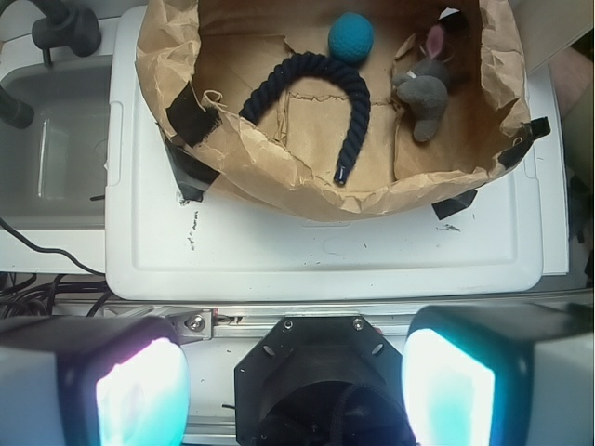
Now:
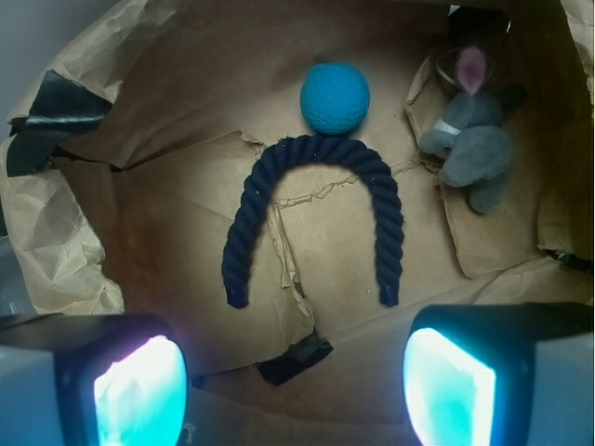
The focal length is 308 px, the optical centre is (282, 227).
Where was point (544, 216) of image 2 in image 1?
[459, 157]
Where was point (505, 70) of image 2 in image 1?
[462, 60]
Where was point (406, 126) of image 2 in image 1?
[390, 78]
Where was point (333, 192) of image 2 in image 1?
[328, 101]
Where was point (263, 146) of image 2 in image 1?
[294, 52]
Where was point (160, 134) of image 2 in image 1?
[232, 21]
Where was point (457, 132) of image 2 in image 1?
[415, 77]
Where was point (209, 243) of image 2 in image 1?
[234, 102]
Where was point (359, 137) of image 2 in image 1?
[357, 70]
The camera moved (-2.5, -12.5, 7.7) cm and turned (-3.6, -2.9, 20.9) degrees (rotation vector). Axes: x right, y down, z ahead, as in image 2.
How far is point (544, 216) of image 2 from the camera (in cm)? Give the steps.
In image 1: (459, 157)
Lens distortion: too large to triangulate
Depth by eye: about 17.4 cm
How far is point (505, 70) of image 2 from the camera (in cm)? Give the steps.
In image 1: (462, 60)
Lens distortion: too large to triangulate
Depth by eye: about 17.1 cm
